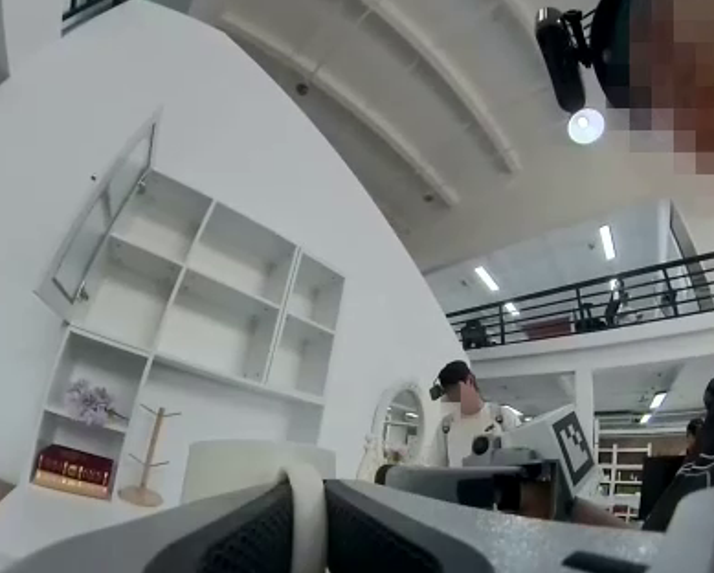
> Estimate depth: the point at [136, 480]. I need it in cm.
59.2 cm
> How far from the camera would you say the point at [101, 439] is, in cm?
58.6 cm
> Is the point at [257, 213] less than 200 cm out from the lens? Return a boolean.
True
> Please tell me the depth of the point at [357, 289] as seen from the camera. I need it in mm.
1774 mm
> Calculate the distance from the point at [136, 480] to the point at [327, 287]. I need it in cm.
119.6 cm
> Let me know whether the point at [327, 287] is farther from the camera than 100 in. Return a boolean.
False
